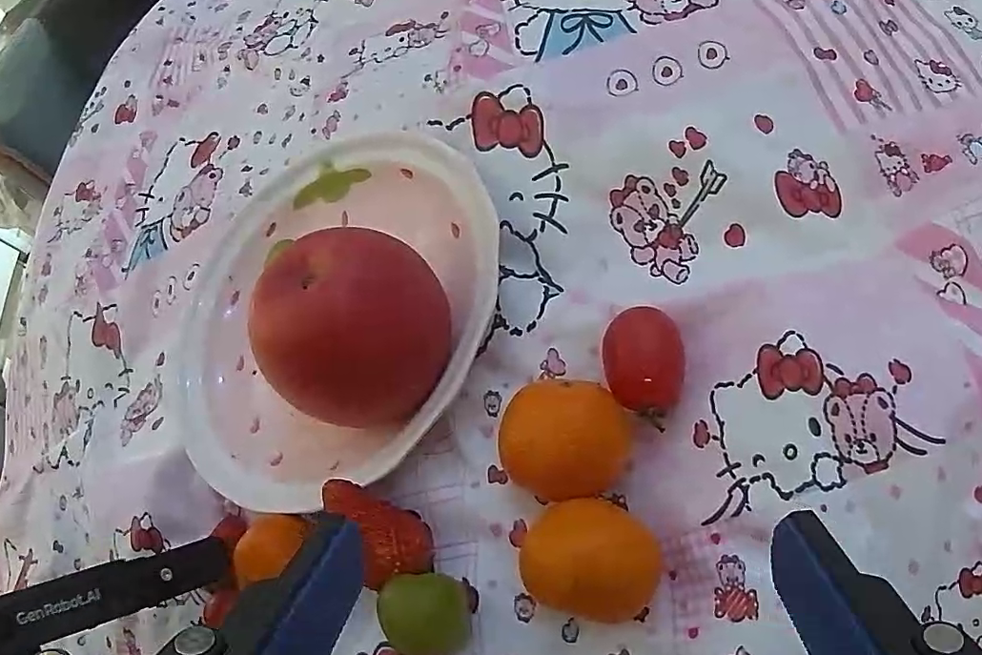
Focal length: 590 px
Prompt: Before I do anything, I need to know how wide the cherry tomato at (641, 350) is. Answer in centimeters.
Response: 2.7cm

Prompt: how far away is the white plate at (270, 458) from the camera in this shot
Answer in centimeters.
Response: 25.4cm

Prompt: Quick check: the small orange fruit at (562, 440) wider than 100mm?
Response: No

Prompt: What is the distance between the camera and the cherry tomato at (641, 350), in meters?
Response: 0.194m

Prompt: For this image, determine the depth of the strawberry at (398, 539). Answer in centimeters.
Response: 19.7cm

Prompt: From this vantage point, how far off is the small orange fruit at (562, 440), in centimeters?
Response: 18.4cm

